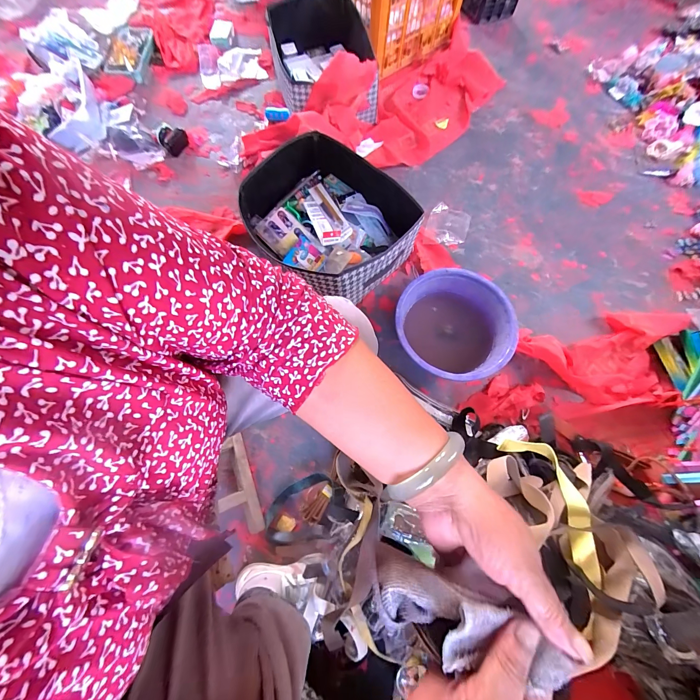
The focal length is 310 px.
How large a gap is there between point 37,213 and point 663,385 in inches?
46.33

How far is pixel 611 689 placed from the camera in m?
0.589

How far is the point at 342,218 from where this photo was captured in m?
0.888

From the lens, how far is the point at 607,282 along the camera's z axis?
0.940 metres

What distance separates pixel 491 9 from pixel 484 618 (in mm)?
1889

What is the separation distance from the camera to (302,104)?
1.028 metres

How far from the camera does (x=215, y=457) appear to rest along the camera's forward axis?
284mm

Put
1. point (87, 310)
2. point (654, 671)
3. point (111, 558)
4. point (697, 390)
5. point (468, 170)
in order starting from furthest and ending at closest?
point (468, 170) > point (697, 390) > point (654, 671) > point (111, 558) > point (87, 310)

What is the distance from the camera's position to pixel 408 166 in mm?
1066

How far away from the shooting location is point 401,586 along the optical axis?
0.229m

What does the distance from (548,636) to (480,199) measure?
111.9 cm

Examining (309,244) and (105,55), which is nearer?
(309,244)

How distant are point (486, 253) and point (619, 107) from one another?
909 millimetres

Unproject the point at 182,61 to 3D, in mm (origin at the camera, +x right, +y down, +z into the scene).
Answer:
(-776, -1336, 1407)

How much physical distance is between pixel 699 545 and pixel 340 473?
70.4 centimetres

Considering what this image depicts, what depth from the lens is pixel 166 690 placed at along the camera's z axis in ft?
0.867

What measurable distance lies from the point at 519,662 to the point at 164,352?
30.5 cm

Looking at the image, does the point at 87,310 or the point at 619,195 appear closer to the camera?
the point at 87,310

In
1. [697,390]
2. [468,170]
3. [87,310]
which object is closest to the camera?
[87,310]

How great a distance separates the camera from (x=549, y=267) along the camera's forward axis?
0.951m

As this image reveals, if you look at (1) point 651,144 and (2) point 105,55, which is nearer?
(1) point 651,144

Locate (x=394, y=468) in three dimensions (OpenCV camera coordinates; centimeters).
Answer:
(3.4, 9.2, 23.9)

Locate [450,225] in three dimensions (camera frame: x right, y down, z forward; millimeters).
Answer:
(315, -392, 970)
